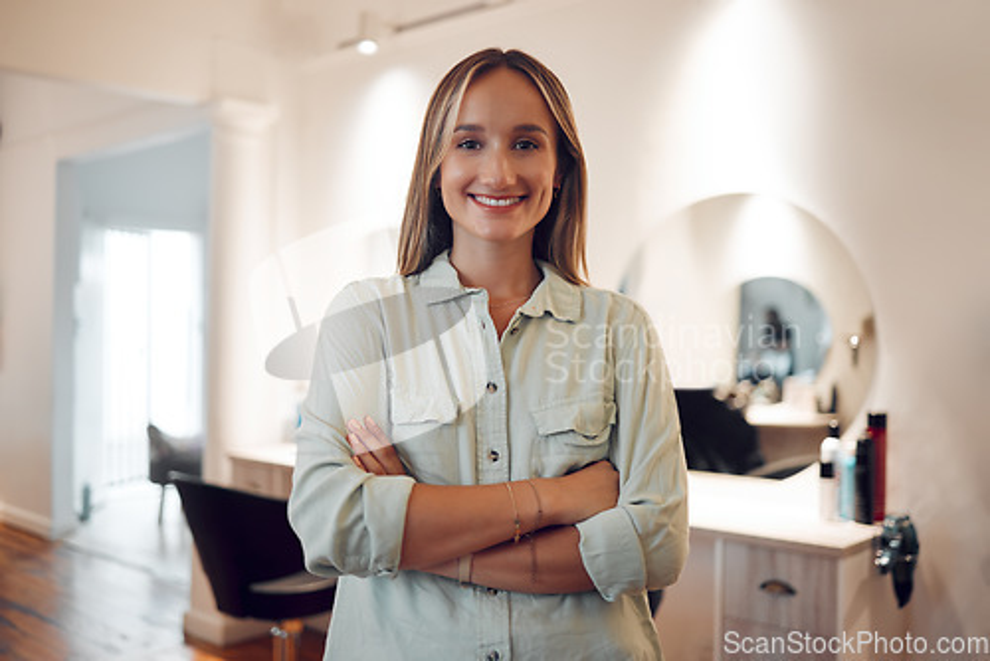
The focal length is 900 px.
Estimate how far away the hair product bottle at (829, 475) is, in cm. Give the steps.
Endpoints: (831, 420), (828, 520)
Actual span: about 22.5 cm
Apparent span = sqrt((831 - 828)^2 + (520 - 420)^2) = 100 px
Distance = focal length * actual span / apparent span = 900 * 22.5 / 100 = 202.5 cm
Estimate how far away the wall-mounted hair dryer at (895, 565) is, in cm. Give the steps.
Endpoints: (903, 515), (898, 607)
Actual span: about 20.2 cm
Apparent span = sqrt((903 - 898)^2 + (607 - 515)^2) = 92 px
Distance = focal length * actual span / apparent span = 900 * 20.2 / 92 = 197.6 cm
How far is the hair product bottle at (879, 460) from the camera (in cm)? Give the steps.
Endpoints: (877, 411), (877, 522)
Actual span: about 24.6 cm
Apparent span = 522 - 411 = 111 px
Distance = focal length * actual span / apparent span = 900 * 24.6 / 111 = 199.5 cm
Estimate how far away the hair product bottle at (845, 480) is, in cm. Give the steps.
Endpoints: (846, 439), (845, 520)
Actual span: about 18.0 cm
Apparent span = sqrt((846 - 845)^2 + (520 - 439)^2) = 81 px
Distance = focal length * actual span / apparent span = 900 * 18.0 / 81 = 200.0 cm
